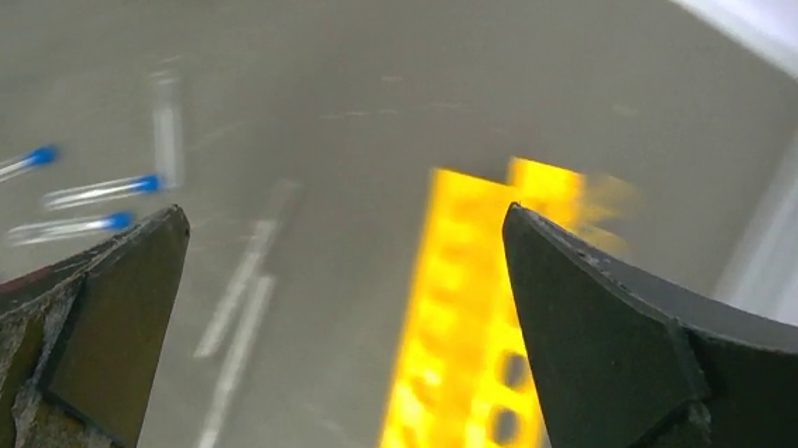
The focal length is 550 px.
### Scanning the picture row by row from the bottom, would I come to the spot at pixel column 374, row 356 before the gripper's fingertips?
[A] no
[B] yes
B

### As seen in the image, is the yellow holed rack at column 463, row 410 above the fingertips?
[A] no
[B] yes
A

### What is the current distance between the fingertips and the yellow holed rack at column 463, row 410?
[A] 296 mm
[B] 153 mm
A

